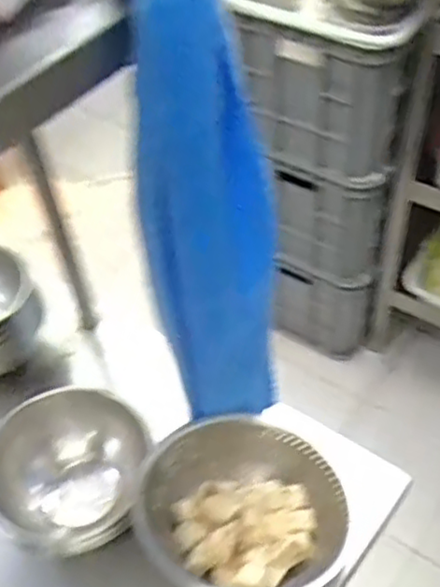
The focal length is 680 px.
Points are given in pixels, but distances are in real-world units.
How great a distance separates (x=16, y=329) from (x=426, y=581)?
47.97 inches

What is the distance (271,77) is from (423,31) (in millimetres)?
331

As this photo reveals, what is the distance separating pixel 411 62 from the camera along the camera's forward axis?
1379mm

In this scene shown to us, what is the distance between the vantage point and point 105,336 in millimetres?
929

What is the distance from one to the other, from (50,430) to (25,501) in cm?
7.5

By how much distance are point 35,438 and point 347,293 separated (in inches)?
50.78

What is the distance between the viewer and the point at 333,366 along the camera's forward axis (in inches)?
77.24

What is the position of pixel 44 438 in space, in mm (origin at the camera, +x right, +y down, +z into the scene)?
(-178, 147, 678)

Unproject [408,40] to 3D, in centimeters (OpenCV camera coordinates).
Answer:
(34.2, -45.3, 130.4)

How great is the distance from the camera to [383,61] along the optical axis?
1370mm

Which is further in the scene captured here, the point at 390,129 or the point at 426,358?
the point at 426,358

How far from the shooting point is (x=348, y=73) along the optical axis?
1.424 meters

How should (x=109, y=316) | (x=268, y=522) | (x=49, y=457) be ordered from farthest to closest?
(x=109, y=316) → (x=49, y=457) → (x=268, y=522)

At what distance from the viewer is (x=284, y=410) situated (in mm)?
797

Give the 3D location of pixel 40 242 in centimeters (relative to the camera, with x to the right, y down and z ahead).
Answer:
(-21.3, -5.8, 82.5)

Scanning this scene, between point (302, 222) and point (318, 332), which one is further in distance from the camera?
point (318, 332)

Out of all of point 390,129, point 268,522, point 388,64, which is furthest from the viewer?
point 390,129

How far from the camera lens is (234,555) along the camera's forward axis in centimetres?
59.1

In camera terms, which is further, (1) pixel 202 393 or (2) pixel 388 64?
(2) pixel 388 64

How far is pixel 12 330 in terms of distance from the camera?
2.662 feet

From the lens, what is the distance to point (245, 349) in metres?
0.666

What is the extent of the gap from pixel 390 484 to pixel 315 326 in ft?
4.071

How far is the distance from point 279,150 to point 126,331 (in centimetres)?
83.0
